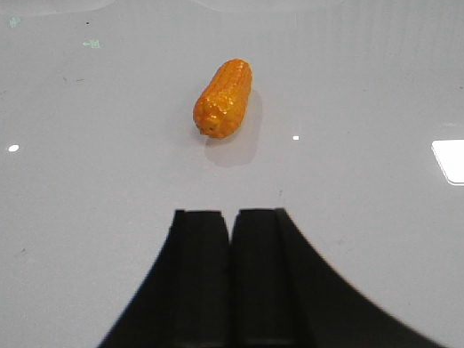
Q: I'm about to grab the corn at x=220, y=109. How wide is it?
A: Probably around 4.4 cm.
